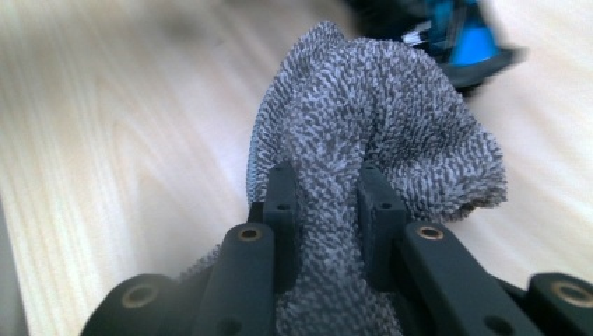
**Question:** What's the range from the camera to the grey cloth @ (378, 119)?
**Answer:** 0.095 m

**Question:** whether point (393, 73) is farther from the viewer than point (80, 53)
**Answer:** No

**Question:** As seen in the photo, which lies farther from the camera: point (151, 69) or point (369, 23)?
**Answer:** Point (151, 69)

**Question:** Find the real distance, not the image one, between point (511, 135) and point (80, 53).
**Answer:** 0.270 m

